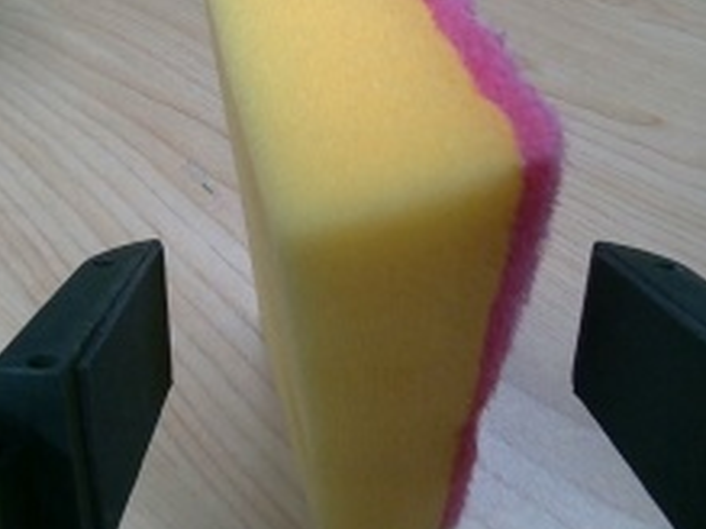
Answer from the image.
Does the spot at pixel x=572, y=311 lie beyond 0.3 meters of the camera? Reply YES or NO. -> NO
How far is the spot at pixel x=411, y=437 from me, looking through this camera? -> 10.6 centimeters
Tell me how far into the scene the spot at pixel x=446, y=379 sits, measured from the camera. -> 9.4 centimeters
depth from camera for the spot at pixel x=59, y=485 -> 6.9 centimeters
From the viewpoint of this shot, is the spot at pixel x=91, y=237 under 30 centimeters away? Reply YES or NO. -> YES
